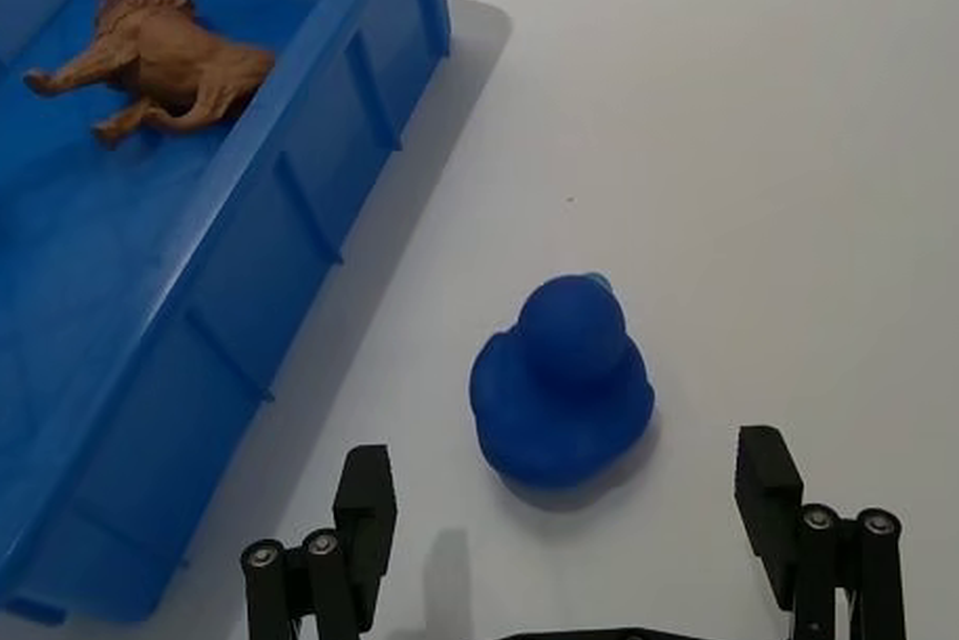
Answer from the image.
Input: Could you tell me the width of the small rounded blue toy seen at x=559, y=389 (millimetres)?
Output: 43mm
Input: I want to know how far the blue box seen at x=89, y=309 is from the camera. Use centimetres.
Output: 25.0cm
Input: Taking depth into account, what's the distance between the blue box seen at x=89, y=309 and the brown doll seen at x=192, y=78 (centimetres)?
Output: 8.1cm
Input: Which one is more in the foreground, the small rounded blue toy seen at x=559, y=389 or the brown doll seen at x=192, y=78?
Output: The small rounded blue toy
